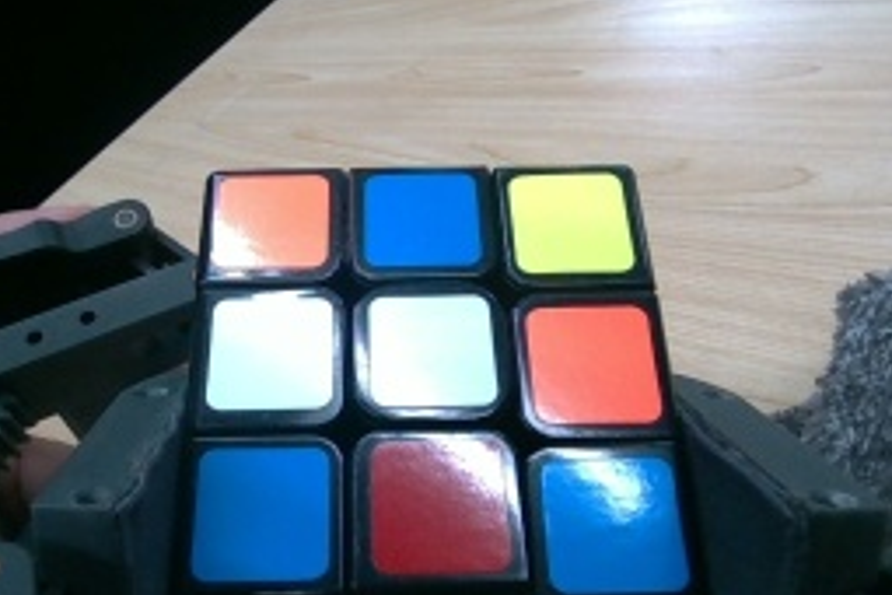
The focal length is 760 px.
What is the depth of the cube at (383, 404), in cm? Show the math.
Real size ~ 5.5 cm
Endpoints: (190, 404), (669, 404)
Apparent size = 669 - 190 = 479 px
Distance from the camera = focal length * real size / apparent size = 760 * 5.5 / 479 = 8.7 cm
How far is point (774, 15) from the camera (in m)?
0.322
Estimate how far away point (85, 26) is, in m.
0.991
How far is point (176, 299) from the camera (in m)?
0.141
